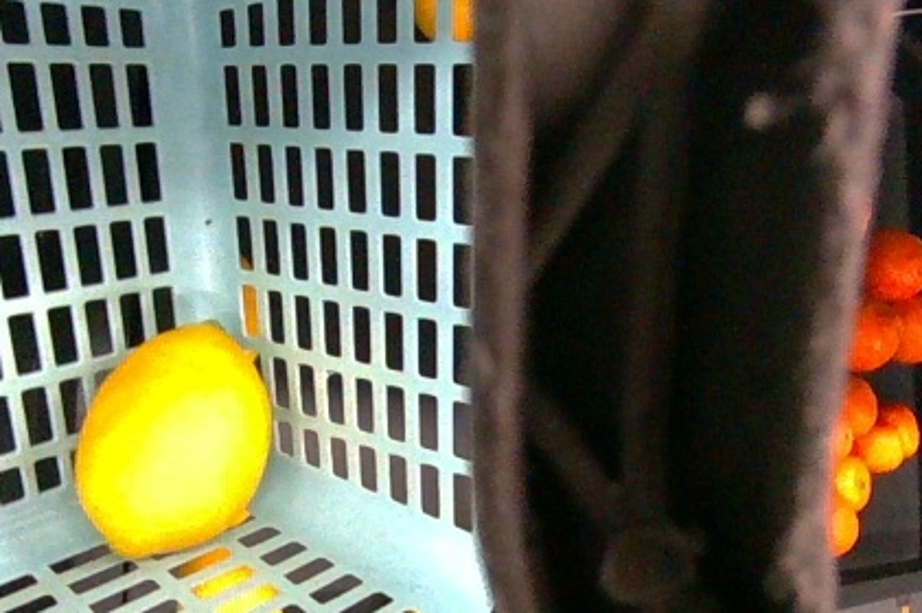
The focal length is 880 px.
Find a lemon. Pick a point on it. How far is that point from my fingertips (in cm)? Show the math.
Where the fingertips would meet: at (572, 565), depth ≈ 10.2 cm
Lemon: at (174, 441), depth ≈ 28.9 cm
Forward = object depth − fingertip depth = 28.9 − 10.2 = 18.7 cm
Right of the fingertips ≈ -11.3 cm
Down from the fingertips ≈ -0.7 cm
Straight-line distance = √(forward² + right² + down²) = √(18.7² + (-11.3)² + (-0.7)²) = 21.9 cm
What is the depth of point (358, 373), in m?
0.295
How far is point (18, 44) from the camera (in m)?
0.259
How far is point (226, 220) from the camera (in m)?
0.312
